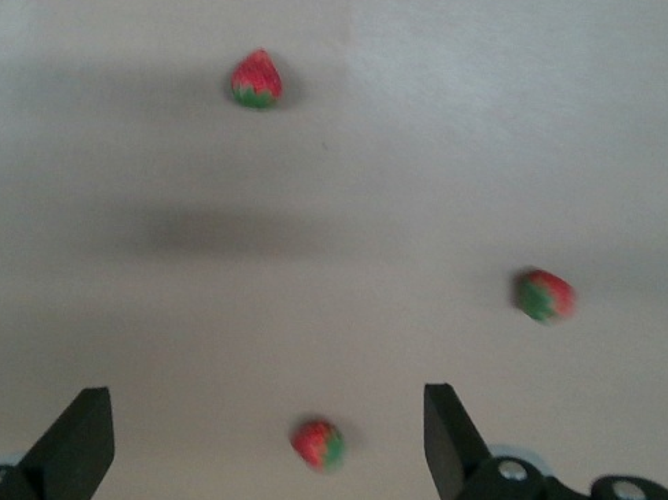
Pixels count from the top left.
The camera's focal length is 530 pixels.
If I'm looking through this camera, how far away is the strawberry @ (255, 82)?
I'd estimate 316mm.

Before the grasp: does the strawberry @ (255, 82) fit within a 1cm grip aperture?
No.

